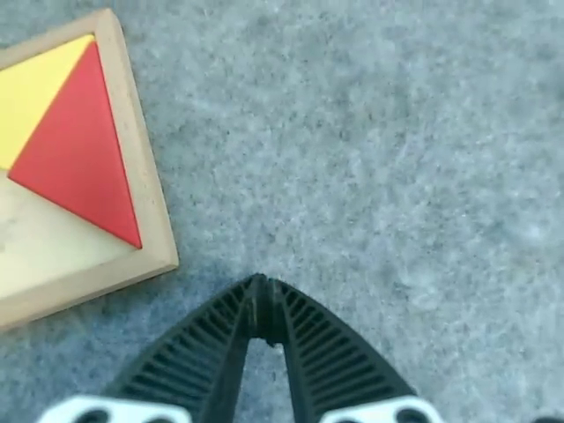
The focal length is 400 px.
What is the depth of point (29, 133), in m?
0.163
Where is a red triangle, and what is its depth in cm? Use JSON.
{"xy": [69, 162], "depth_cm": 15.7}
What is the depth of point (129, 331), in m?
0.148
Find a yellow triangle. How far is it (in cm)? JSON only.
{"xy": [30, 84], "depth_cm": 17.0}
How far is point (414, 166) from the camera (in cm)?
14.7
